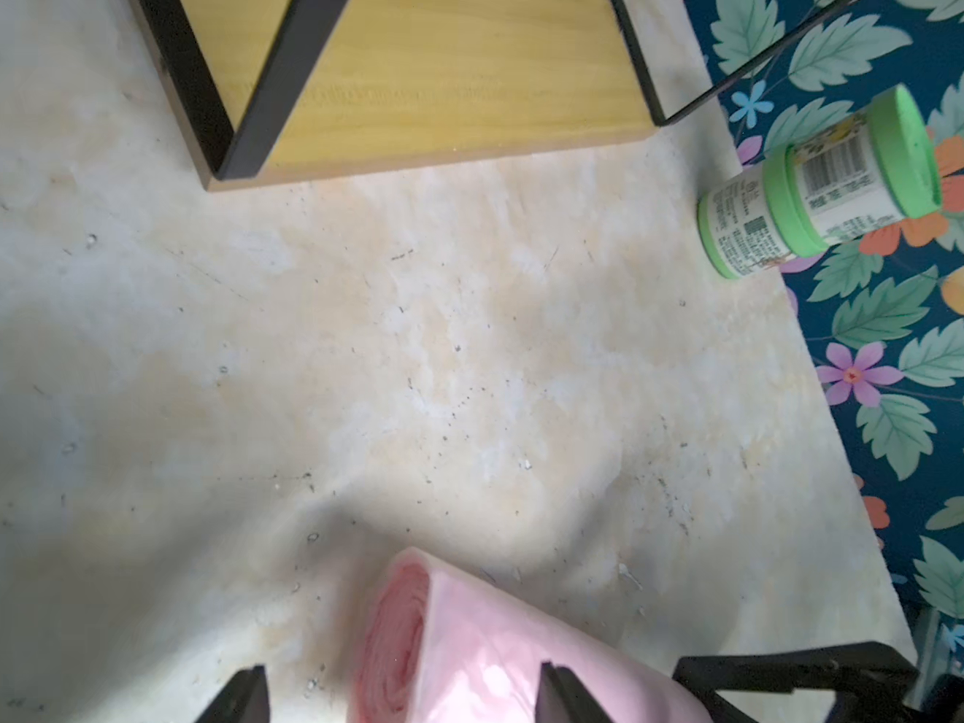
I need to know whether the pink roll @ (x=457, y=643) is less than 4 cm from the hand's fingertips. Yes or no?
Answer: yes
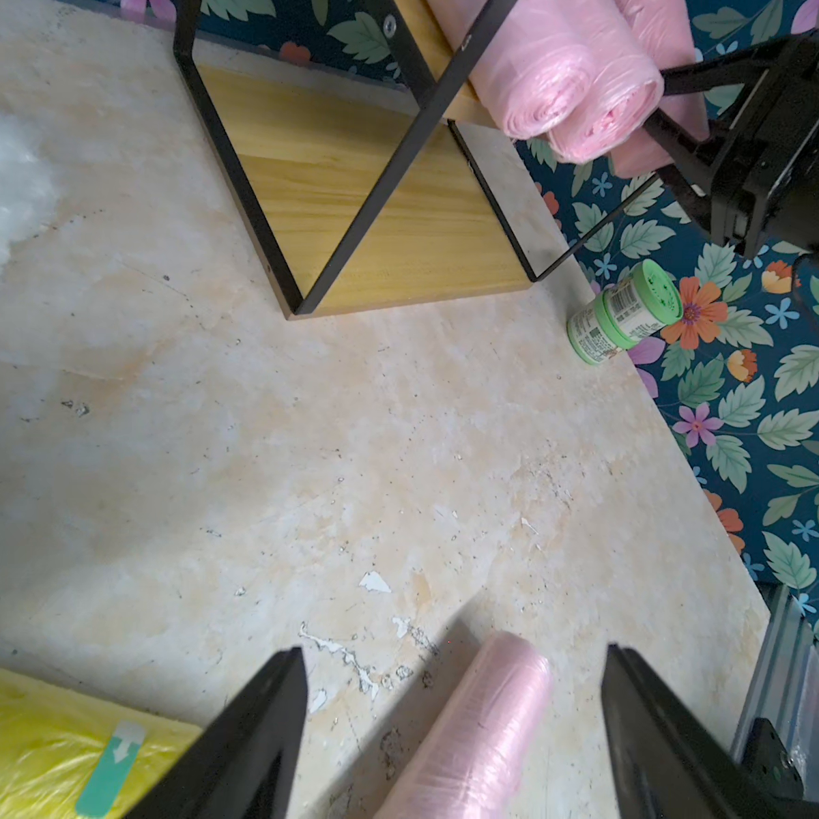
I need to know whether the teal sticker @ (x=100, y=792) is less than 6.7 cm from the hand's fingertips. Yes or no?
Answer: no
